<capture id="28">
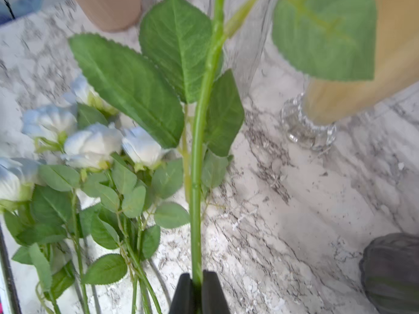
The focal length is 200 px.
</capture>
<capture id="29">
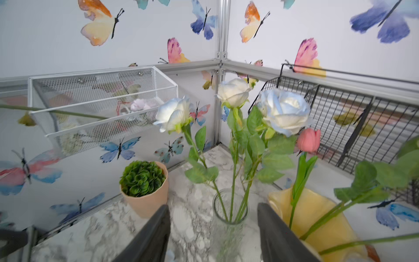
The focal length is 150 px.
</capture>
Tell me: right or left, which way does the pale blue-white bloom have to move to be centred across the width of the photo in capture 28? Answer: right
